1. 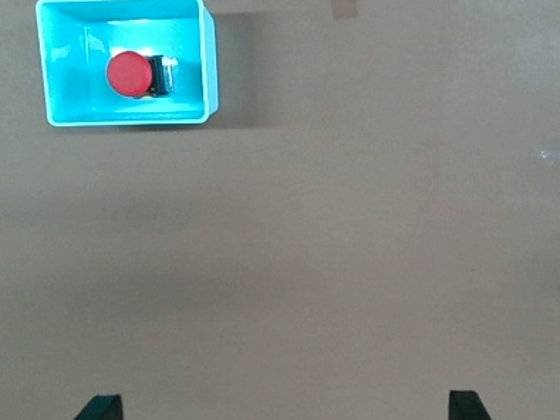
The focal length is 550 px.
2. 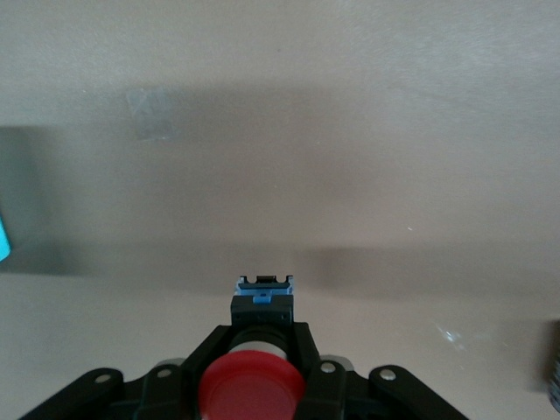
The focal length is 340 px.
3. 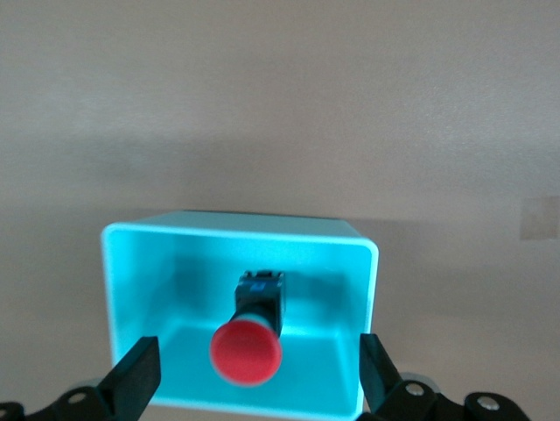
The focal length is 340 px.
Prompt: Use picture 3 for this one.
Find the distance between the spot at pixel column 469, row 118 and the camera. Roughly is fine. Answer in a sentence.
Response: It's roughly 0.22 meters from the lens.

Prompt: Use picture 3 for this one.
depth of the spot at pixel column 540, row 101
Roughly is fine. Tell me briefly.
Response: Approximately 0.21 meters.

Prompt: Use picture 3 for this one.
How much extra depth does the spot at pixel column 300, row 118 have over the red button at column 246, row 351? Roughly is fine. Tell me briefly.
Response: Something like 0.05 meters.

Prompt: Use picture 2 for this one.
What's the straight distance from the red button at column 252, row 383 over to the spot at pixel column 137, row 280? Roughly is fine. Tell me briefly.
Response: Around 0.17 meters.

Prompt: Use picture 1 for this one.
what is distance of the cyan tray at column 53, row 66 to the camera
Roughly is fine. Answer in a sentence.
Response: That's 0.50 meters.

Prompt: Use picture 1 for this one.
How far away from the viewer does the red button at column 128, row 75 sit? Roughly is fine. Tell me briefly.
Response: 0.48 meters.

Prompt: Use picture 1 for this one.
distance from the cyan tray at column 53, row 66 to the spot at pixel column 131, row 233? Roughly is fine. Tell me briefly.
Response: approx 0.18 meters

